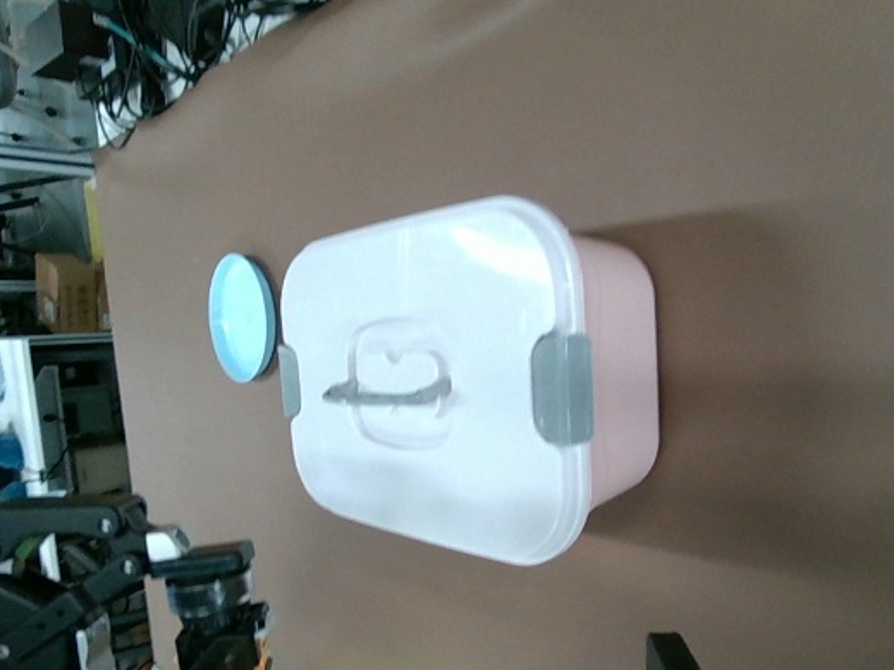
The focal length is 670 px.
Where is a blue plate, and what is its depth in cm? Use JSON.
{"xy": [239, 299], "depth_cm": 97.5}
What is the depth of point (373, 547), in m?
0.833
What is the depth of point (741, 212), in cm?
45.8
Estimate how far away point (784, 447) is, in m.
0.457
